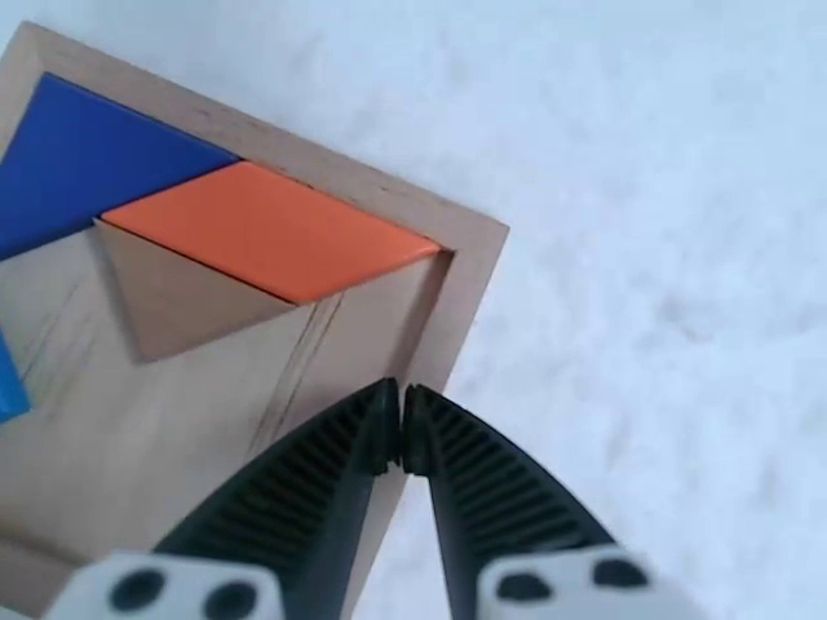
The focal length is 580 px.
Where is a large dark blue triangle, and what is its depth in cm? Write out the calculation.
Location: (84, 155)
Endpoints: (61, 79), (117, 205)
Apparent span = sqrt((117 - 61)^2 + (205 - 79)^2) = 138 px
Real span: about 3.1 cm
Depth = focal length * real span / apparent span = 580 * 3.1 / 138 = 13.0 cm
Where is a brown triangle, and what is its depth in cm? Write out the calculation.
Location: (182, 304)
Endpoints: (154, 358), (196, 262)
Apparent span = sqrt((196 - 154)^2 + (358 - 262)^2) = 105 px
Real span: about 2.4 cm
Depth = focal length * real span / apparent span = 580 * 2.4 / 105 = 13.3 cm
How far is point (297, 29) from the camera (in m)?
0.137
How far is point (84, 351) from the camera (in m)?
0.131
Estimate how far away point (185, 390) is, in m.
0.132
